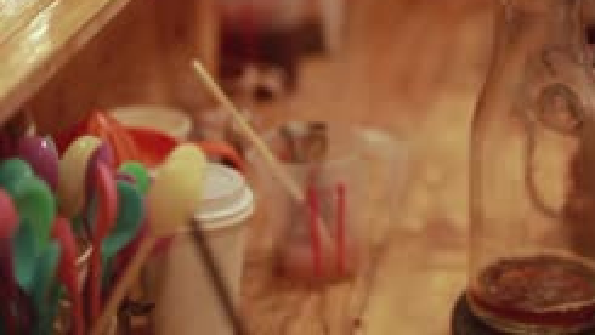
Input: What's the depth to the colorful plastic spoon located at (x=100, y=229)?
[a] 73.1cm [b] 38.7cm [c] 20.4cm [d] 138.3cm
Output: [d]
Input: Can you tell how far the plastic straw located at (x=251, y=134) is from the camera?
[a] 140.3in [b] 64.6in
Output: [b]
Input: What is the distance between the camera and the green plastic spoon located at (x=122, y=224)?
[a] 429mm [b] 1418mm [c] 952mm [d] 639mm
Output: [b]
